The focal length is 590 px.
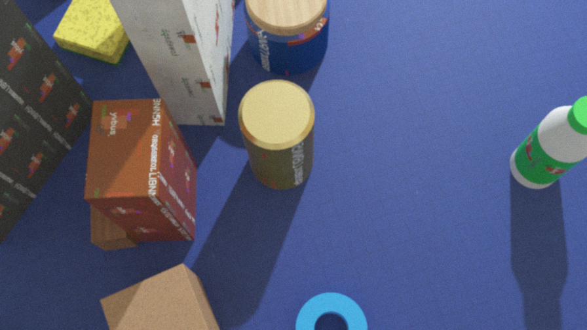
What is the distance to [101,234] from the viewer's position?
558 mm

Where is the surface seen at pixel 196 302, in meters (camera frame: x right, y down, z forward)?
(-0.081, 0.114, 0.490)

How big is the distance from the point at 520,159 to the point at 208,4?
0.33 meters

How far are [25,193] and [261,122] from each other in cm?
26.6

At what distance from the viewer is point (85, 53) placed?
65.6cm

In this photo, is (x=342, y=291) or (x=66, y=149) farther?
(x=66, y=149)

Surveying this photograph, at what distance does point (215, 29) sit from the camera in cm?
56.5

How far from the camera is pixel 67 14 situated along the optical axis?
2.150 ft

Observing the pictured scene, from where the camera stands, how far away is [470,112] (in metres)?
0.63

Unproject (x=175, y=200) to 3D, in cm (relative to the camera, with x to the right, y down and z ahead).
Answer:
(-10.2, 3.0, 50.8)

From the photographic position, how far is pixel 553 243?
0.58 metres

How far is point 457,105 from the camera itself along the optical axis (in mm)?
637

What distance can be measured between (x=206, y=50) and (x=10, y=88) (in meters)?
0.17

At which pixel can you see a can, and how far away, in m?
(278, 133), 0.499 m

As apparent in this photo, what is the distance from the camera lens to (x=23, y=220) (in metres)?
0.60

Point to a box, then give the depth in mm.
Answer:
[141, 170], 455 mm

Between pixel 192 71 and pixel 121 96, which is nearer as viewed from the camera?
pixel 192 71

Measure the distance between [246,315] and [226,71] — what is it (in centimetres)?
25.7

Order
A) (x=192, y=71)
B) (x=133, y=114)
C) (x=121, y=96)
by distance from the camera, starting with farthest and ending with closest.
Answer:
1. (x=121, y=96)
2. (x=192, y=71)
3. (x=133, y=114)
